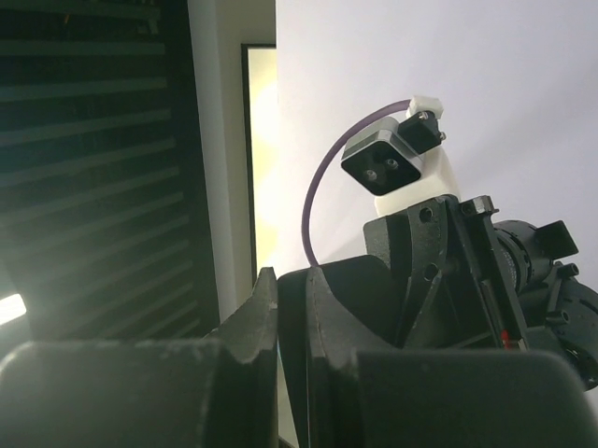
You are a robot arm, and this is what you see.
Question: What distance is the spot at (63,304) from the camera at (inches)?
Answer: 73 inches.

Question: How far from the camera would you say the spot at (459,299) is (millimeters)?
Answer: 194 millimeters.

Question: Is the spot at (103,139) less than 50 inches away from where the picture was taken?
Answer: No.

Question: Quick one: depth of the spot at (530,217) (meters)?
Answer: 0.57 meters.

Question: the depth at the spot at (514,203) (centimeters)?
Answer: 58 centimeters.

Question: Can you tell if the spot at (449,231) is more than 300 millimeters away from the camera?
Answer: No.

